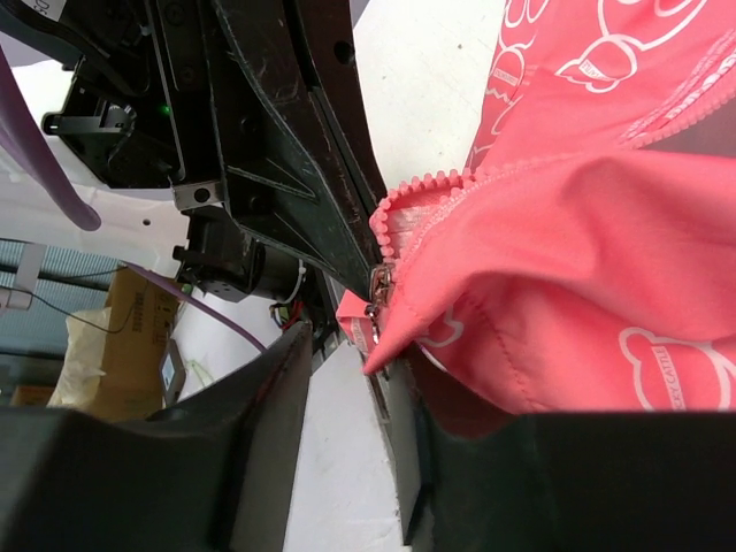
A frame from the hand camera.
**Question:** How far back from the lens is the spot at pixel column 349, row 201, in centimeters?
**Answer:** It's about 13.5cm away.

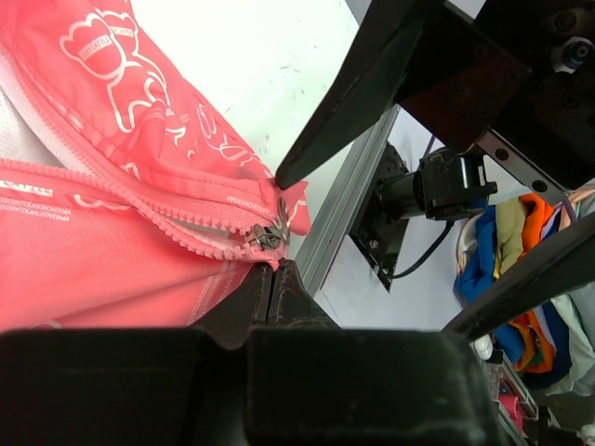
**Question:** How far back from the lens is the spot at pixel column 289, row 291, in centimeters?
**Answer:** It's about 10.5cm away.

